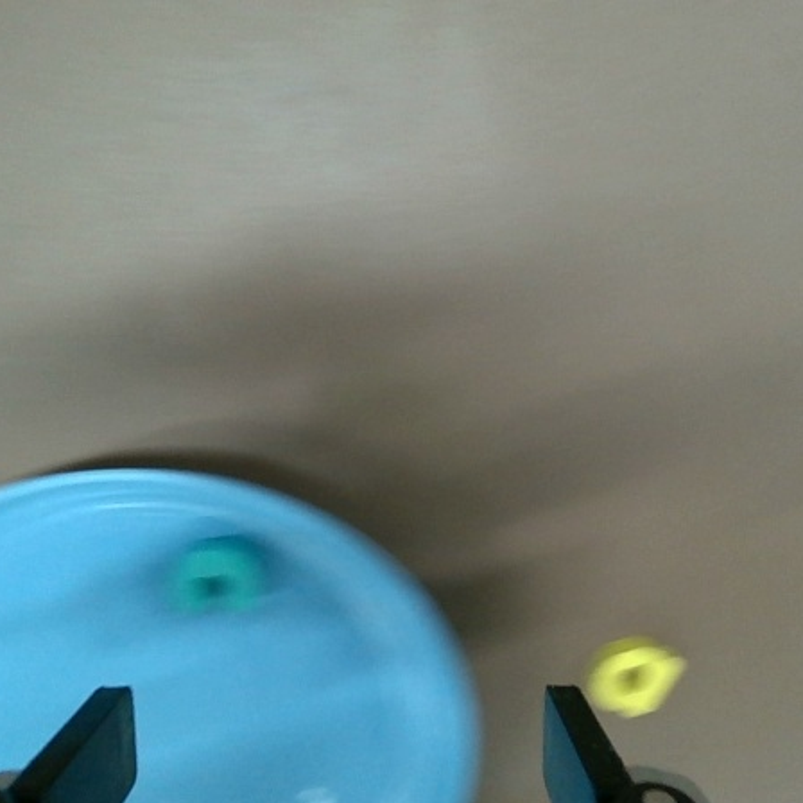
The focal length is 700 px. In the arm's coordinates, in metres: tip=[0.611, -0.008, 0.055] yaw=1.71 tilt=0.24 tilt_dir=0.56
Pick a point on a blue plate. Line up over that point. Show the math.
Blue plate: pixel (24, 628)
Going straight down, the gripper lands at: (334, 593)
Offset right in the image ~ -0.094 m
Offset up in the image ~ -0.007 m
Image right, in the arm's axes = (cos(yaw), sin(yaw)) = (cos(1.71), sin(1.71)) = (-0.139, 0.990)
Image up, in the arm's axes = (-sin(yaw), cos(yaw)) = (-0.990, -0.139)
Move = offset right * image right + offset up * image up = -0.094 * (-0.139, 0.990) + (-0.007) * (-0.990, -0.139) = (0.020, -0.092) m
Target = tip + move = (0.611, -0.008) + (0.020, -0.092) = (0.631, -0.100) m
Length of the move = sqrt(0.020**2 + (-0.092)**2) = 0.094 m
Lined up before the move (within 0.02 m)? 0.094 >= 0.02, so no
